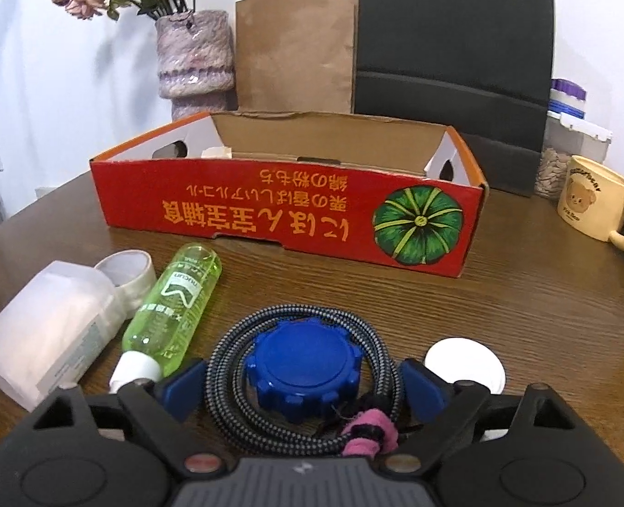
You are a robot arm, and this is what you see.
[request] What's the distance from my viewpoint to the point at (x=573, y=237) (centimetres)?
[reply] 29.8
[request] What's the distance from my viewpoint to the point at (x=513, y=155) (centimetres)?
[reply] 37.3
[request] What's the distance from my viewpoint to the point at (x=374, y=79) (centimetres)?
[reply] 39.4
